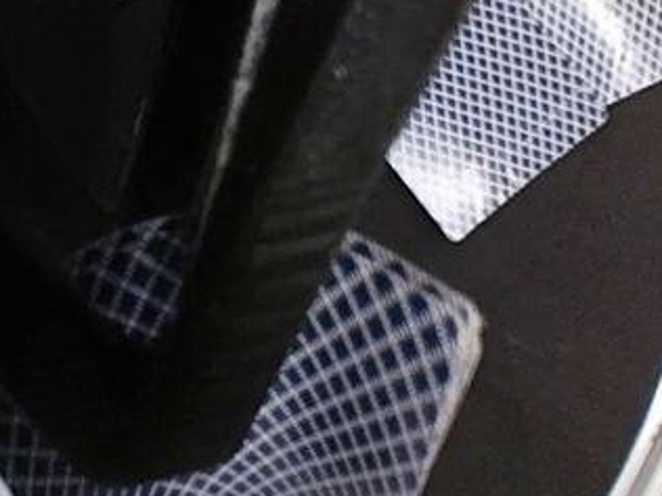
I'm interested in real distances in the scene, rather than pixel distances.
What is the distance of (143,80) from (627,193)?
0.518 ft

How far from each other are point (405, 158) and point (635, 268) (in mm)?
83

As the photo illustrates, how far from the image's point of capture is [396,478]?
0.263 ft

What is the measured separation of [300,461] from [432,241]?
0.142 meters

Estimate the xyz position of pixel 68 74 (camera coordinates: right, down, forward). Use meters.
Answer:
(-0.088, -0.058, 0.222)

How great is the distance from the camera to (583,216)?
0.214m

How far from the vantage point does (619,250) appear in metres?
0.215

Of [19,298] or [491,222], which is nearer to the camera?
[19,298]

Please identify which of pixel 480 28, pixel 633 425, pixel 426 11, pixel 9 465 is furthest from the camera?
pixel 633 425

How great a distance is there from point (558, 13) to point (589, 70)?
0.063 feet

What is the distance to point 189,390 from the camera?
0.061 metres

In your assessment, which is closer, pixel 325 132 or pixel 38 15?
pixel 325 132

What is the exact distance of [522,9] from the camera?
19.5 cm

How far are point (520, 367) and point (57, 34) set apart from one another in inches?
7.49

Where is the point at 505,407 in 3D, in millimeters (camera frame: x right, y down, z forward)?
(60, 54, 235)

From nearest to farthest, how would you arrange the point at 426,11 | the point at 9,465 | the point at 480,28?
the point at 426,11
the point at 9,465
the point at 480,28

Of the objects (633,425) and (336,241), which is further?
(633,425)

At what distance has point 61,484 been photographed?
2.99 inches

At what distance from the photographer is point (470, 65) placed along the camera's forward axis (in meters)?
0.206

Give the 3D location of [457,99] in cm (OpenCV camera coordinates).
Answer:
(3.9, -4.4, 20.9)

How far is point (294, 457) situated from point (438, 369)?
28 millimetres

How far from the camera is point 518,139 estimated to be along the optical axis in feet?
0.685

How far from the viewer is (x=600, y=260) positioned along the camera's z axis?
0.217 metres
